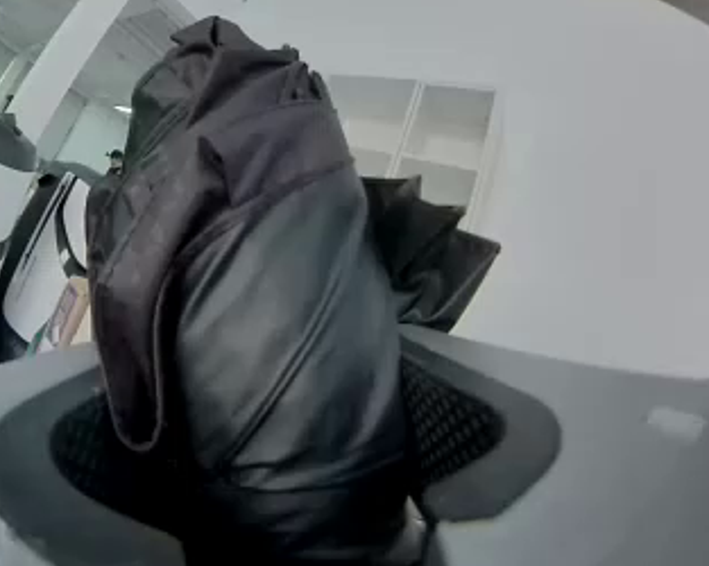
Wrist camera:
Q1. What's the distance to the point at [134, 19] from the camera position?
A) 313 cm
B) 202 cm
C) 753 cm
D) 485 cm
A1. B

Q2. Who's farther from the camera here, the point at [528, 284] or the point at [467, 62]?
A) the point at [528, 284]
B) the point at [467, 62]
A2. B

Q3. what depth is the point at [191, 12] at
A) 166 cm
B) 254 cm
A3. A

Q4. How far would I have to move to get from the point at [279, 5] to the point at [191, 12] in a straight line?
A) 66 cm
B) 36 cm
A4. A

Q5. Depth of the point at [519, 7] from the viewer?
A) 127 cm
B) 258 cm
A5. A

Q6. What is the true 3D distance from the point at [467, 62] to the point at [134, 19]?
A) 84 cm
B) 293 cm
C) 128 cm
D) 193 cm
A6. B

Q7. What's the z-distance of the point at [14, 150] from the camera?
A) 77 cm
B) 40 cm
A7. A

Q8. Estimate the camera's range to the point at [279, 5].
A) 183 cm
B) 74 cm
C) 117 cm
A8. A

